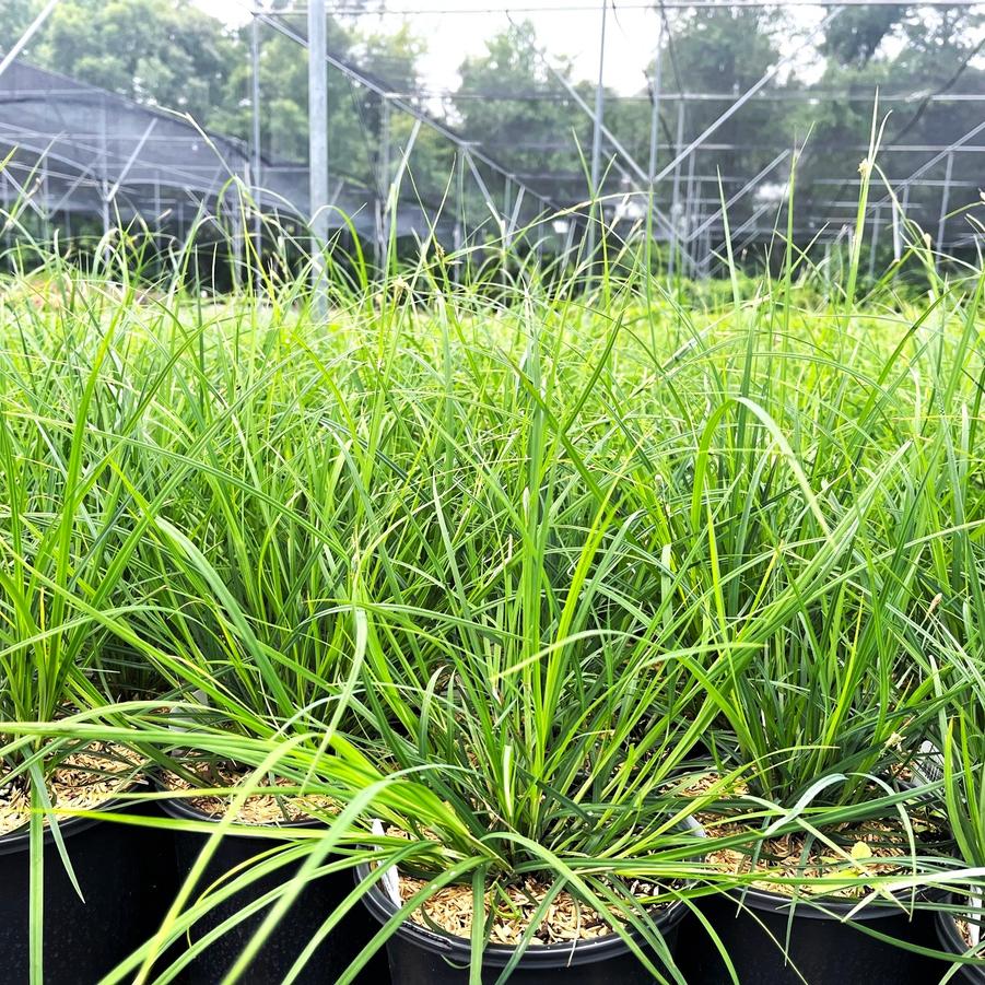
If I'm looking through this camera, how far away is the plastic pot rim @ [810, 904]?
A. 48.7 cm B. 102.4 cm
B
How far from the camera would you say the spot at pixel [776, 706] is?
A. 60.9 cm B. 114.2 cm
B
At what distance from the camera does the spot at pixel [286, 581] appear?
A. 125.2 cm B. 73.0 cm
A
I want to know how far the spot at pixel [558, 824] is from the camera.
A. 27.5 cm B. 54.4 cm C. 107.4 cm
C
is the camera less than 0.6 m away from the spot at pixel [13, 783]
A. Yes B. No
B
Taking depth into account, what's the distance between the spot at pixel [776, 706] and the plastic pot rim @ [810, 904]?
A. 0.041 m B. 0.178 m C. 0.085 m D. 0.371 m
B
